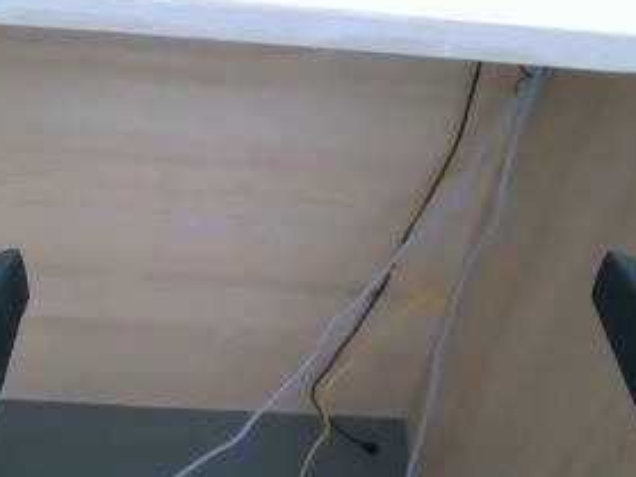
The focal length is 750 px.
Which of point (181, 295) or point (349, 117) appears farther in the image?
point (181, 295)

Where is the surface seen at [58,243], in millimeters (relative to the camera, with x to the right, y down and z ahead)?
(-353, 7, 1012)

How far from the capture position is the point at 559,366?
2.523 feet

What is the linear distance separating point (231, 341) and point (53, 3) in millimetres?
916

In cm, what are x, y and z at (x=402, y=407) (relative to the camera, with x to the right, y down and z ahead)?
(14.1, 28.7, 128.3)

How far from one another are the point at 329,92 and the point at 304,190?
0.142 metres

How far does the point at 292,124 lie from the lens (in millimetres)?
912

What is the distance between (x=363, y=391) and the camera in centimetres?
125.0

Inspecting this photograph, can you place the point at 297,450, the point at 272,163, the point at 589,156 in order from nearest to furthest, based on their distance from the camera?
the point at 589,156 → the point at 272,163 → the point at 297,450

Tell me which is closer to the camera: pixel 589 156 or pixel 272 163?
pixel 589 156

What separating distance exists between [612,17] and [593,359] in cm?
45.8

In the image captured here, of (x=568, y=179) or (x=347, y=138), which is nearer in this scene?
(x=568, y=179)

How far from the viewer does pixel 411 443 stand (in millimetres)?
1254

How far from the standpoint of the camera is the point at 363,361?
1.199 meters

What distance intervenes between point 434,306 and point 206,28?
0.878 m

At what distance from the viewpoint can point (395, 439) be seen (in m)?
1.269

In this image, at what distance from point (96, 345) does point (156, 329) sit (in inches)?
4.07

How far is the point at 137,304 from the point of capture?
3.601 ft

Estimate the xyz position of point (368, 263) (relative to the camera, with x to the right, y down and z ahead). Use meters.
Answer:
(0.068, 0.037, 1.064)

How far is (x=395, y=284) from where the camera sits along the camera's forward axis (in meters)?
1.086

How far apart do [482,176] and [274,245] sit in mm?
282

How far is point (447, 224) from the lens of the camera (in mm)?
1016

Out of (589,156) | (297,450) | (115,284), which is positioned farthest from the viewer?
(297,450)
